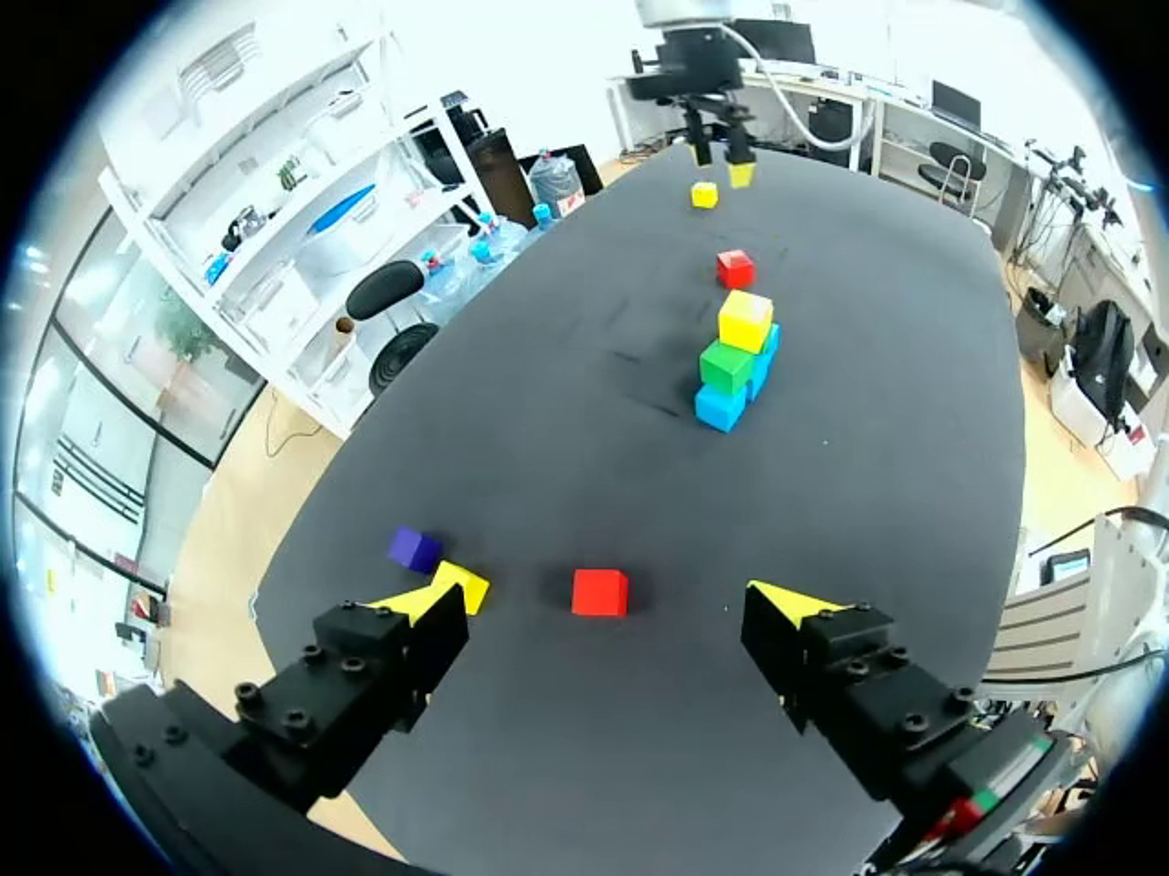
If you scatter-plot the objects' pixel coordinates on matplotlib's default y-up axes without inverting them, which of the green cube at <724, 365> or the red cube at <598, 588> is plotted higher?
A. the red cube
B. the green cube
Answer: A. the red cube
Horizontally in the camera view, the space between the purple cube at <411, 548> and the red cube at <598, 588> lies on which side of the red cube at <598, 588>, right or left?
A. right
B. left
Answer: B. left
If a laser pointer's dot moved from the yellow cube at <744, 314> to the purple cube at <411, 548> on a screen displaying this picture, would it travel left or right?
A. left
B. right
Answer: A. left
